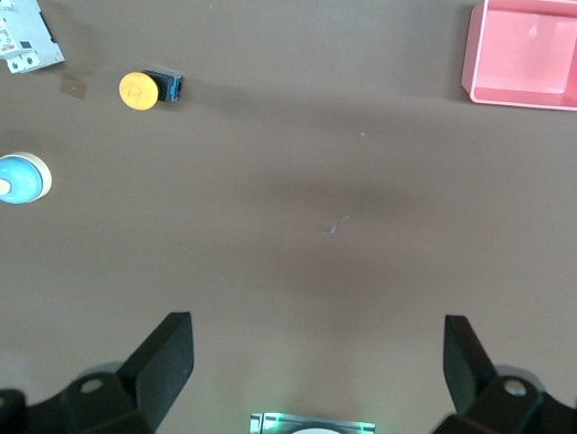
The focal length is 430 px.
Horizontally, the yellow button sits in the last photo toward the left.
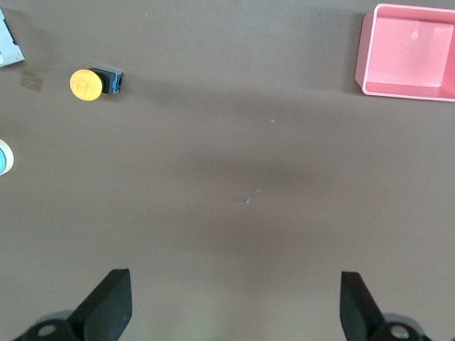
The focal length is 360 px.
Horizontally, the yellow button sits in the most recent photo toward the left.
